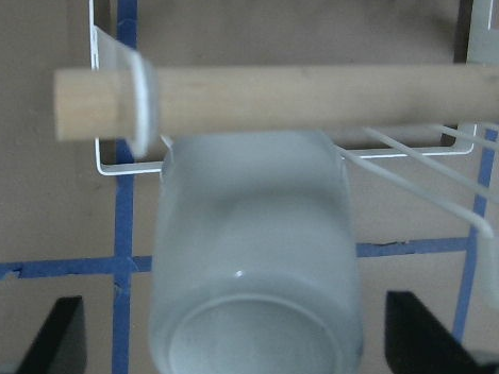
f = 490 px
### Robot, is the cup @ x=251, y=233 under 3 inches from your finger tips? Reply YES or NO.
YES.

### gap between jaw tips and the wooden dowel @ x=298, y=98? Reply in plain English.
Right now, the wooden dowel @ x=298, y=98 is 91 millimeters from the gripper tips.

